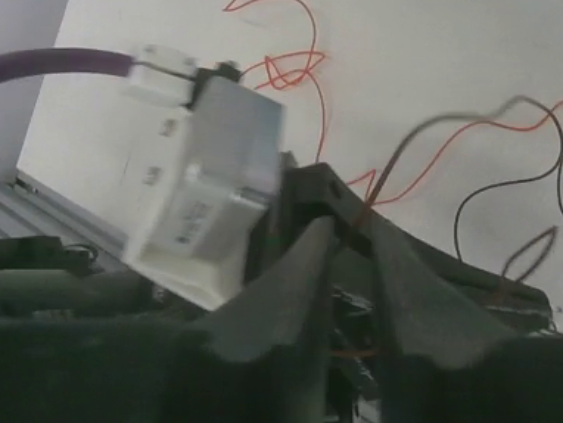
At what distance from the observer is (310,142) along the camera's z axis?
19.07 inches

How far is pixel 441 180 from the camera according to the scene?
40.8 centimetres

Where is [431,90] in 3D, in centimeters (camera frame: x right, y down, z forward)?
(11.3, -9.1, 41.8)

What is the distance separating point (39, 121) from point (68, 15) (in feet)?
0.450

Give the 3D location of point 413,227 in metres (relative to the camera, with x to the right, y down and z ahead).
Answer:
(0.098, 0.012, 0.420)

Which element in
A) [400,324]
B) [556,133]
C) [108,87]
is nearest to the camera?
[400,324]

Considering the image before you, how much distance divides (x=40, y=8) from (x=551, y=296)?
717 mm

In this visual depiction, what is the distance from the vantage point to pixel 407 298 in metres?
0.089

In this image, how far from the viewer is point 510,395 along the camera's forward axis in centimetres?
3.1

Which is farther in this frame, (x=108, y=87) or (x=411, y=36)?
(x=108, y=87)

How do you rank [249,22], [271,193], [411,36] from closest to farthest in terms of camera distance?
[271,193], [411,36], [249,22]

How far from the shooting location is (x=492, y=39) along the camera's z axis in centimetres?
39.0

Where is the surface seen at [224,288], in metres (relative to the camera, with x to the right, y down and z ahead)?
(-0.017, 0.024, 0.186)

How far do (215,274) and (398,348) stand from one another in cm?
12.0

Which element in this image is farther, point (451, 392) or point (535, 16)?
point (535, 16)

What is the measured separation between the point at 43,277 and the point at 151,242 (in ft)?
0.185

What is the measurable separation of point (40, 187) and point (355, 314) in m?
0.610

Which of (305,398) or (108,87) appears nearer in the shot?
(305,398)

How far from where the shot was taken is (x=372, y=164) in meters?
0.445

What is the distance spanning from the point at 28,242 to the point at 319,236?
21.9cm

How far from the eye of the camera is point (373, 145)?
0.446 m

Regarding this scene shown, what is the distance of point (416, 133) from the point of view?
0.423 meters

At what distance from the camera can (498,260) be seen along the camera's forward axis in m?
0.378
